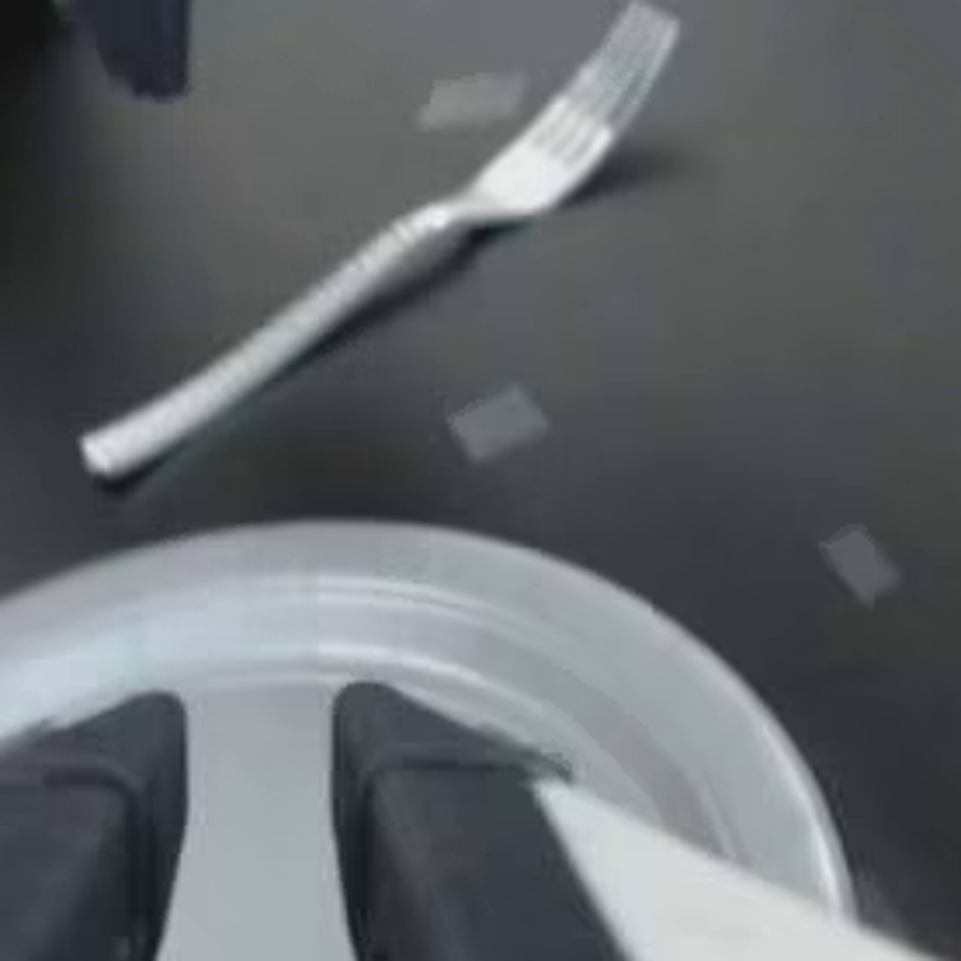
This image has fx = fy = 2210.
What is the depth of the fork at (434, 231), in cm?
56.8
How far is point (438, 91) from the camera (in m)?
0.603
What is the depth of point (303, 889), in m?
0.430
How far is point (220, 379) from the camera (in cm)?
54.4
